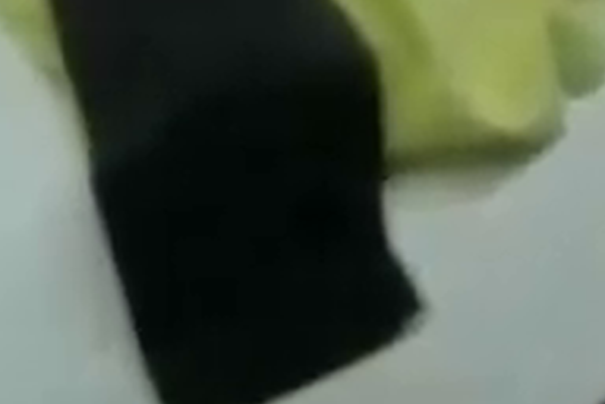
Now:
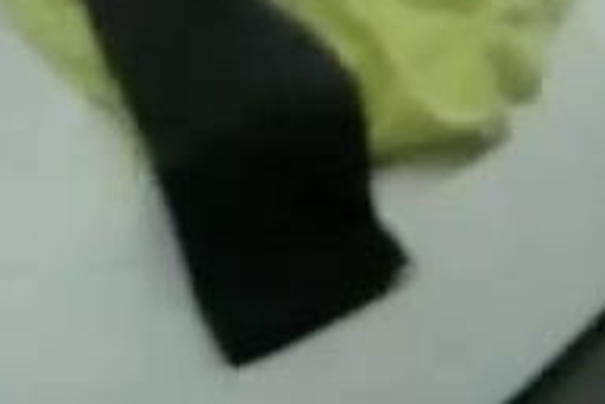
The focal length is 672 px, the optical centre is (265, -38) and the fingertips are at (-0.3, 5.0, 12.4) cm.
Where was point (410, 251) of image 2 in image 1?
[425, 292]
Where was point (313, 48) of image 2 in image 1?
[317, 9]
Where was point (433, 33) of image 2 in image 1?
out of view
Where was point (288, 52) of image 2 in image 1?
[283, 11]
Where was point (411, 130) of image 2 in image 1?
[440, 128]
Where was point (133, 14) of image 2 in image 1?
out of view
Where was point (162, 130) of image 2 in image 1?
[104, 113]
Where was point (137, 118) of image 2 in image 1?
[79, 94]
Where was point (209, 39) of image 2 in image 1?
out of view
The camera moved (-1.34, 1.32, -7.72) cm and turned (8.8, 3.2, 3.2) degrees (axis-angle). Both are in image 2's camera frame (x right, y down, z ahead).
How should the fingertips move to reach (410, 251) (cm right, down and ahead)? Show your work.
Same point in image 1: (425, 292)
Lens distortion: noticeable, but triangulation still works here
With the camera's turn undone = (425, 292) rotated by (-8.8, -3.2, -3.2) degrees = (421, 416)
Shift in y = 416 - 251 = 165 px
Pixels from centre = 416 - (-38) = 454 px
Depth = (focal length × move down - pixels from centre × move ahead) / shift = (672 × 1.32 - 454 × (-7.72)) / 165 = (887.04 - (-3504.88)) / 165 = 4391.92 / 165 = 26.6 cm
Right of the camera ≈ 6.3 cm
Down from the camera ≈ 12.4 cm
From the fingertips = (right, down, depth) - fingertips = (6.3, 12.4, 26.6) - (-0.3, 5.0, 12.4) = (6.6, 7.4, 14.2) cm
Is that point where the fingertips would close? no
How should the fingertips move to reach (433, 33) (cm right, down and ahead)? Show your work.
Same point in image 1: out of view, so can't triangulate
Depth by eye ≈ 33.5 cm
Right of the camera ≈ 8.6 cm
Down from the camera ≈ 3.6 cm
From the fingertips = (right, down, depth) - fingertips = (8.6, 3.6, 33.5) - (-0.3, 5.0, 12.4) = (8.9, -1.4, 21.1) cm
Is that point where the fingertips would close? no
